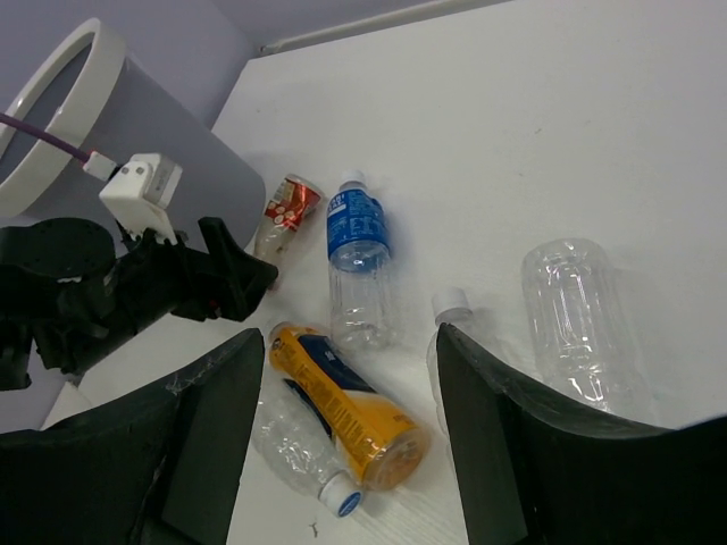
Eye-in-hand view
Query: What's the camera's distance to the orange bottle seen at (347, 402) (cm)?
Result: approx. 37.3 centimetres
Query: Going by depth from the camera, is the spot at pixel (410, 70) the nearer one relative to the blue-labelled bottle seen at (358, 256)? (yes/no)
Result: no
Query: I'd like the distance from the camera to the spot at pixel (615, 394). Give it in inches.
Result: approx. 11.2 inches
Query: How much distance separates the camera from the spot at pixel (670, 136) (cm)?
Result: approx. 36.6 centimetres
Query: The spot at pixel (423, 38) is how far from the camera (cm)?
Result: approx. 60.2 centimetres
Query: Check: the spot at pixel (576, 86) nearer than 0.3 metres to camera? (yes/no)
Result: no
